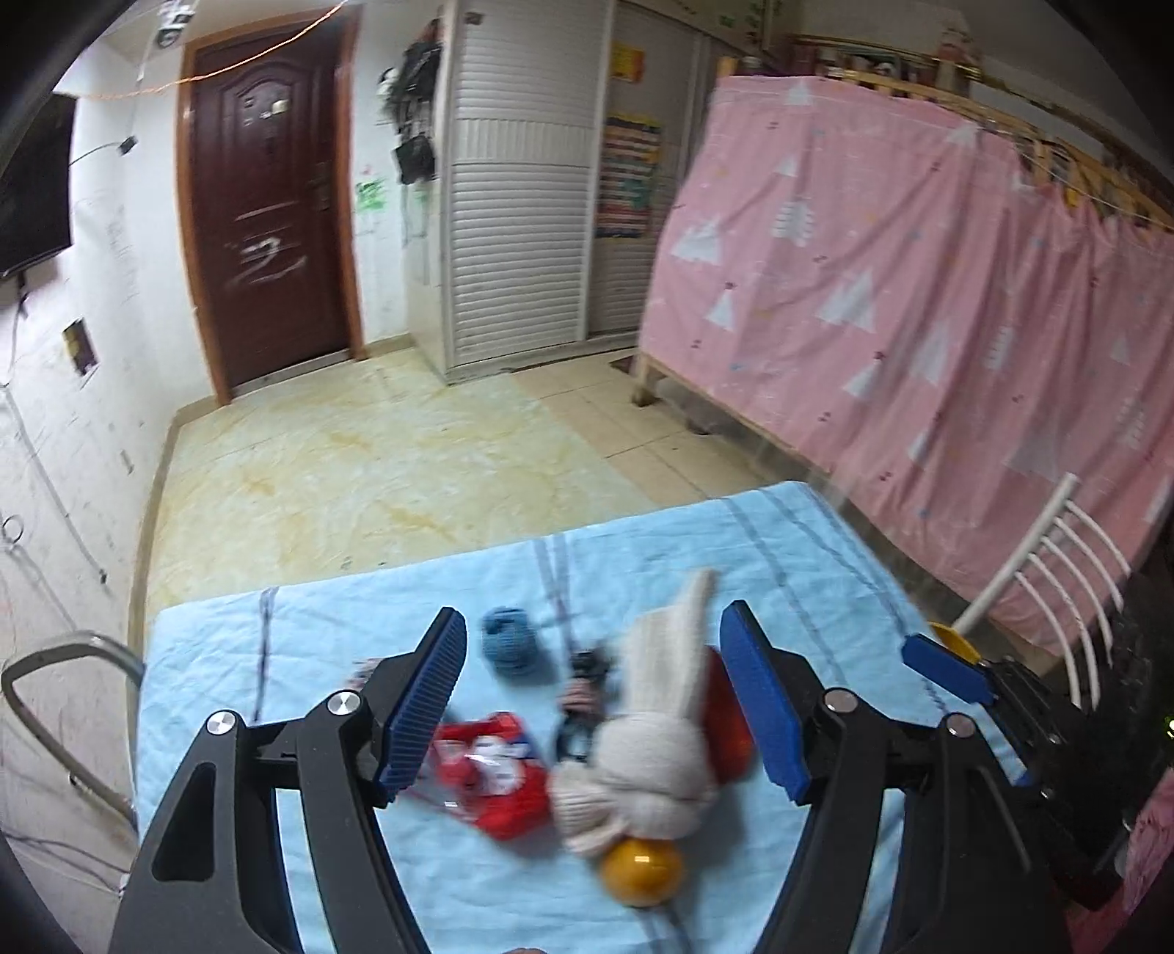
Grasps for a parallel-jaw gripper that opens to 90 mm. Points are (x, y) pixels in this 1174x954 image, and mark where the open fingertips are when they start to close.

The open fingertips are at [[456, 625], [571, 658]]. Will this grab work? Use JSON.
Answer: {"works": true}

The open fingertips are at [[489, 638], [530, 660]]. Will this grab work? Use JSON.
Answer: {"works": false, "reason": "too_narrow"}

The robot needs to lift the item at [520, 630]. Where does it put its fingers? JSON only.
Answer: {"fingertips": [[465, 652], [555, 644]]}

